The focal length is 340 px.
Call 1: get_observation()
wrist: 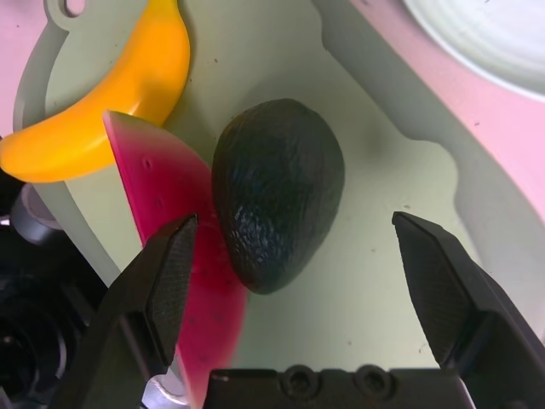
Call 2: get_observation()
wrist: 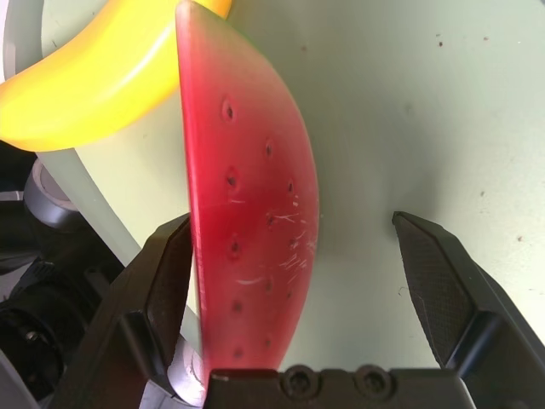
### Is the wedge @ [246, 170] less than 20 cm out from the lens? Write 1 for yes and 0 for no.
1

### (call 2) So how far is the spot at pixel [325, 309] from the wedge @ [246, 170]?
Taking depth into account, the spot at pixel [325, 309] and the wedge @ [246, 170] are 9.2 cm apart.

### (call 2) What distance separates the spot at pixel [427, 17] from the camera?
Along the camera's viewing axis, the spot at pixel [427, 17] is 11.4 cm out.

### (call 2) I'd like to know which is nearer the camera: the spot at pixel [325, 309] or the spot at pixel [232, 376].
Comparing the spot at pixel [325, 309] with the spot at pixel [232, 376], the nearer to the camera is the spot at pixel [232, 376].

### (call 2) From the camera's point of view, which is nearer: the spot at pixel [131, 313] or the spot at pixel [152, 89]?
Between the spot at pixel [131, 313] and the spot at pixel [152, 89], the one that comes first in depth is the spot at pixel [131, 313].

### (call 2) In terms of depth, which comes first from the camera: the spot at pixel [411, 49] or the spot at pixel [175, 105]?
The nearer to the camera, of the spot at pixel [411, 49] and the spot at pixel [175, 105], is the spot at pixel [411, 49].

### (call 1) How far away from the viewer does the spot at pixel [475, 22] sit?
As far as I can tell, the spot at pixel [475, 22] is 14.1 cm from the camera.

